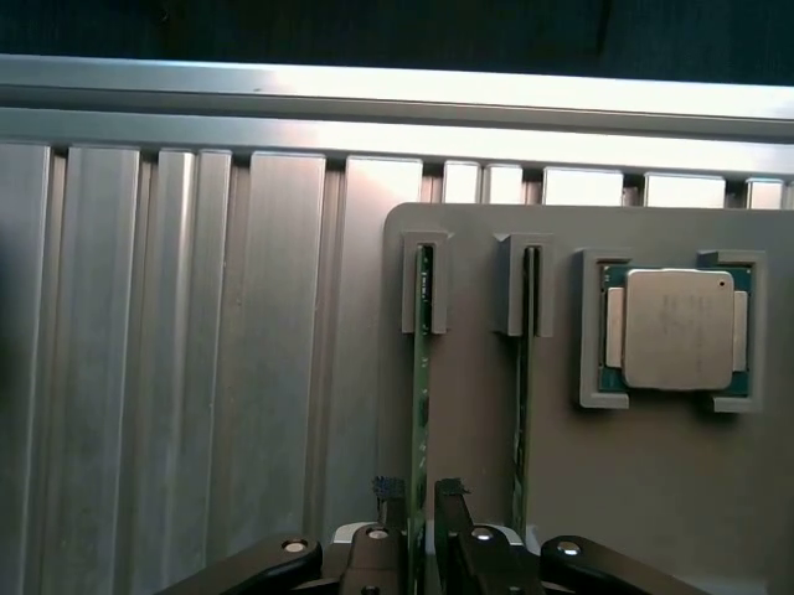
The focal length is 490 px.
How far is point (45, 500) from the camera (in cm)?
20.5
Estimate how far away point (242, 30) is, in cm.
106.0
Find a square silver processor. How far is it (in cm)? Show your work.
Location: (679, 309)
Endpoints: (677, 391), (680, 269)
Size in pixels = sqrt((680 - 677)^2 + (391 - 269)^2) = 122 px
Real size: about 4.3 cm
Depth = focal length * real size / size in pixels = 490 * 4.3 / 122 = 17.3 cm
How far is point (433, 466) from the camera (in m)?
0.189
